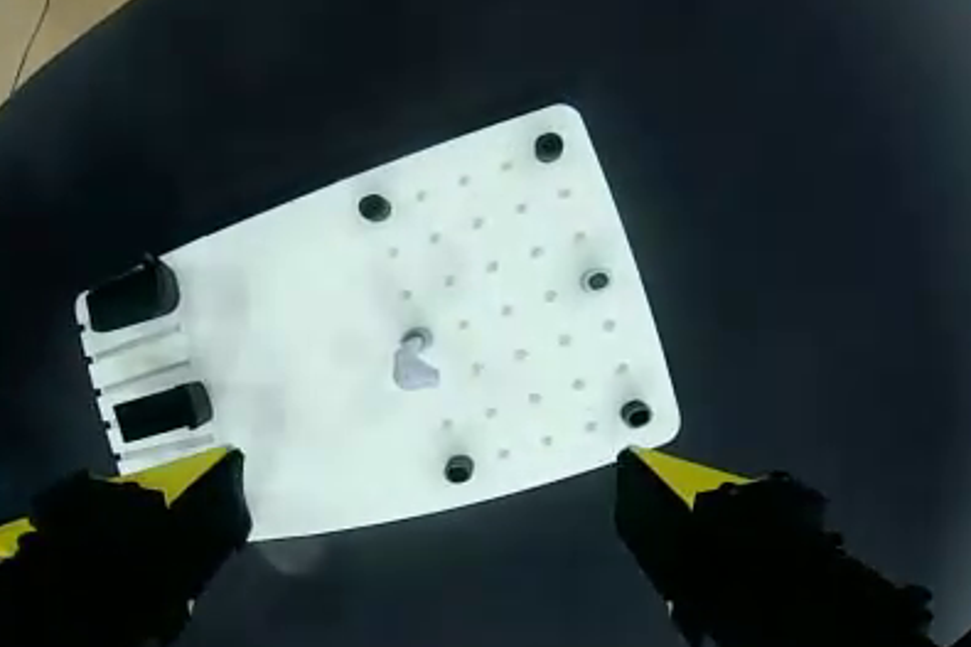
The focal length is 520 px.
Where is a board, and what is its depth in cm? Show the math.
Pixel: (507, 230)
Opposite edges: (318, 190), (426, 512)
Span in the image = sqrt((426 - 318)^2 + (512 - 190)^2) = 340 px
Actual span ≈ 15.7 cm
Depth = focal length * actual span / span in the image = 520 * 15.7 / 340 = 24.0 cm
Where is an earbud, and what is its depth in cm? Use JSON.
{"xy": [416, 360], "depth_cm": 19.5}
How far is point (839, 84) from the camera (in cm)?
20.5
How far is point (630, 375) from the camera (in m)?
0.21
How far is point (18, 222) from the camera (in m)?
0.27
